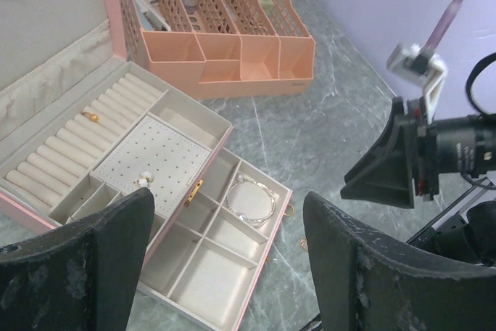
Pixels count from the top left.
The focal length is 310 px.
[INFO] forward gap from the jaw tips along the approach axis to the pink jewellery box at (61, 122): 17 centimeters
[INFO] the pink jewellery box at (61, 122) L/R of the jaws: Left
